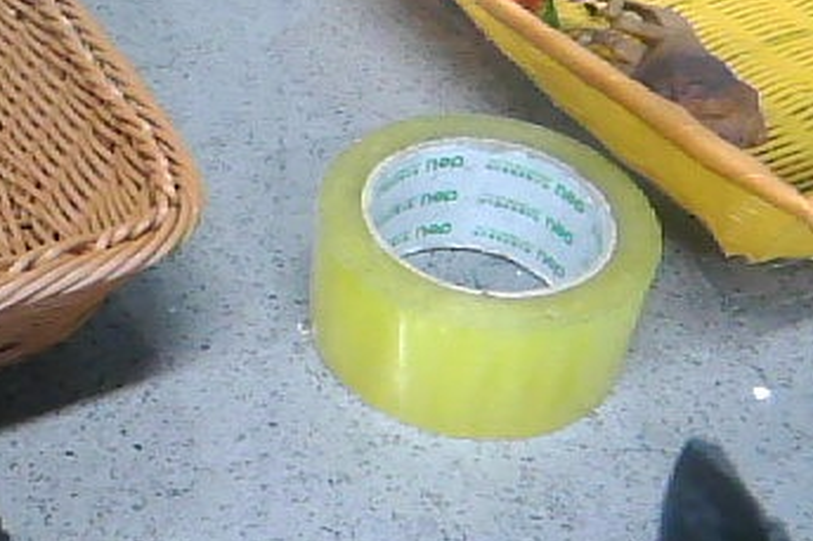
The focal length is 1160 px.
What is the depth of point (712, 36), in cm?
54.0
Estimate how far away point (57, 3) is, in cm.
39.9
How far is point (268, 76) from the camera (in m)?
0.50
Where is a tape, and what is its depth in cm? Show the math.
Position in the image: (464, 360)
Edges: (317, 223), (631, 327)
Size in the image = sqrt((631 - 317)**2 + (327 - 223)**2) = 331 px
Physical size ~ 10.0 cm
Depth = focal length * physical size / size in the image = 1160 * 10.0 / 331 = 35.0 cm
